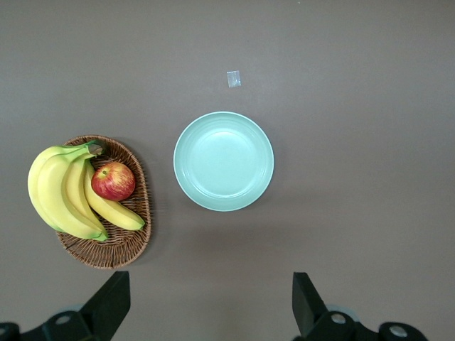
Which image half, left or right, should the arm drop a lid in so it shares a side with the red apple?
left
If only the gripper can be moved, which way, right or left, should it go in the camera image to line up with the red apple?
left
